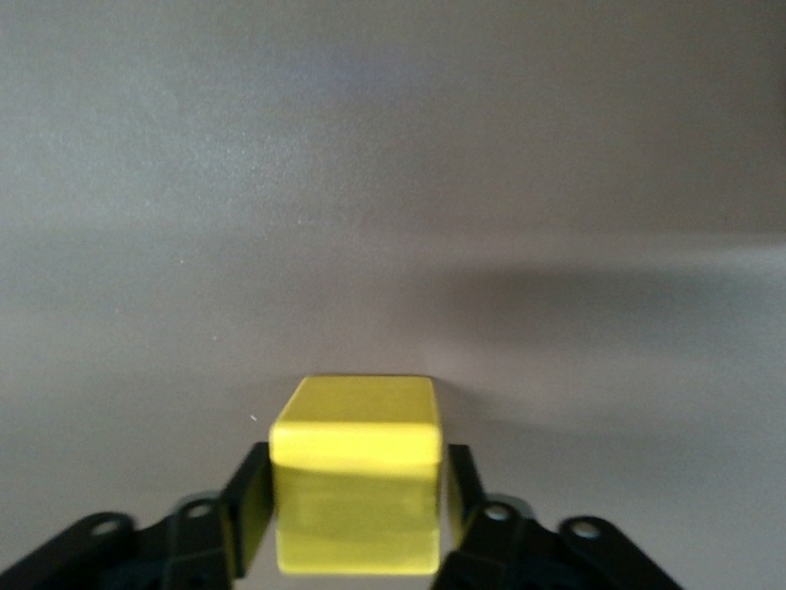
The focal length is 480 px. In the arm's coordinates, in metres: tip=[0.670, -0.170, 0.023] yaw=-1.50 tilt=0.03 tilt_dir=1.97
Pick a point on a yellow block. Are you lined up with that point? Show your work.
Yellow block: pixel (356, 441)
Going straight down, the gripper lands at: (364, 470)
Gap right in the picture ≈ 0.000 m
Gap up in the picture ≈ 0.022 m
Picture right, in the arm's axes = (cos(yaw), sin(yaw)) = (cos(-1.50), sin(-1.50)) = (0.071, -0.997)
Picture up, in the arm's axes = (-sin(yaw), cos(yaw)) = (0.997, 0.071)
Move = gap right × picture right + gap up × picture up = 0.000 × (0.071, -0.997) + 0.022 × (0.997, 0.071) = (0.022, 0.002) m
New position = tip + move = (0.670, -0.170) + (0.022, 0.002) = (0.692, -0.168) m
Distance to move = √(0.022² + 0.002²) = 0.022 m
Lined up (within 0.02 m)? 0.022 ≥ 0.02, so no
